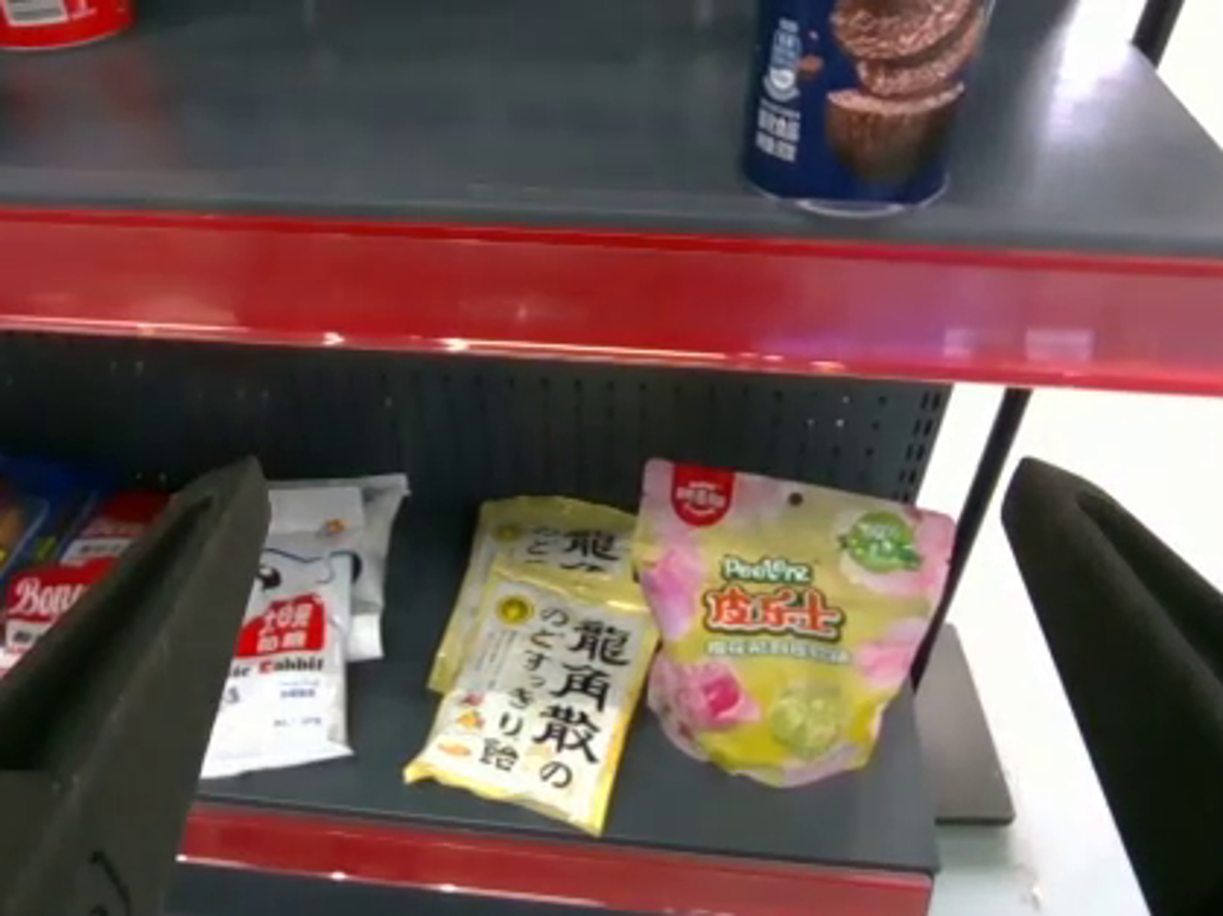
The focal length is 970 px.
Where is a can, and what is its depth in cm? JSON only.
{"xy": [862, 59], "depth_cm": 25.3}
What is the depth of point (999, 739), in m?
1.24
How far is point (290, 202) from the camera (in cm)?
29.7
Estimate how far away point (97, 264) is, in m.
0.31
